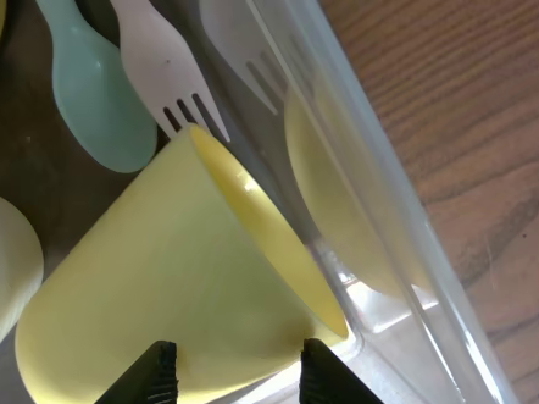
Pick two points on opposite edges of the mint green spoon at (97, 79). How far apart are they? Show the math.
Actual span ~ 2.7 cm
Endpoints: (56, 100), (122, 67)
Span in pixels = sqrt((122 - 56)**2 + (100 - 67)**2) = 74 px
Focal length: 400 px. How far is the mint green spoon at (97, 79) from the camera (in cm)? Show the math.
Depth = focal length * actual span / span in pixels = 400 * 2.7 / 74 = 14.6 cm
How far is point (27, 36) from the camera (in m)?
0.152
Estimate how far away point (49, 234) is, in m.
0.163
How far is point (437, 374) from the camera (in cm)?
17.1
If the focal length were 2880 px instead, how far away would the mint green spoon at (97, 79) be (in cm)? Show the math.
Depth = focal length * actual span / span in pixels = 2880 * 2.7 / 74 = 105.1 cm
